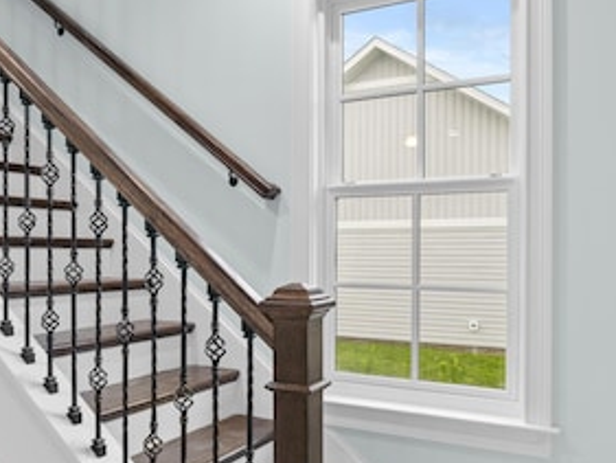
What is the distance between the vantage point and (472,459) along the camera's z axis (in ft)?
7.97

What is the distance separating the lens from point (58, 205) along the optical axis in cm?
308

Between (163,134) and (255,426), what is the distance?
1.36 metres

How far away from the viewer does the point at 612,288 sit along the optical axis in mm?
2277

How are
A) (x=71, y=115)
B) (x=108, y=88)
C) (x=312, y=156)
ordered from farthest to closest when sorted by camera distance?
(x=108, y=88), (x=312, y=156), (x=71, y=115)

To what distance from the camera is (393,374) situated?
2.69 metres

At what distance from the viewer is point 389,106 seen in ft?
9.01

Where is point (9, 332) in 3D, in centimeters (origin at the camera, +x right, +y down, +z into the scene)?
(-91, 31, 202)

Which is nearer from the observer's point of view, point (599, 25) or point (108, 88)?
point (599, 25)

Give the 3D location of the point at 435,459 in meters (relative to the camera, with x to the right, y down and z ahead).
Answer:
(0.45, 0.82, 2.48)

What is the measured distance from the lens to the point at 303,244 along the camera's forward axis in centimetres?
273

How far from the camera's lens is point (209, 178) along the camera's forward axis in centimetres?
295

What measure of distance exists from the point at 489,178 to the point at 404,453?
104 cm

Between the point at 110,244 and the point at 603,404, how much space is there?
6.95 feet

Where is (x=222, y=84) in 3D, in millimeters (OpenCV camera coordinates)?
(-370, -620, 2924)

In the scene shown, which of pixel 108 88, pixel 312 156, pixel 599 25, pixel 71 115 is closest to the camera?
pixel 71 115

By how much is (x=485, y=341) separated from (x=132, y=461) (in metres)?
1.32

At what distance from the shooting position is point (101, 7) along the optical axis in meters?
3.26

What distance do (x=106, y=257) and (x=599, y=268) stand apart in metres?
2.06

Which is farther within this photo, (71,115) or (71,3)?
(71,3)

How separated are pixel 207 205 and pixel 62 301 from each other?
77cm

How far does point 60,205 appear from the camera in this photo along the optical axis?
10.1 feet
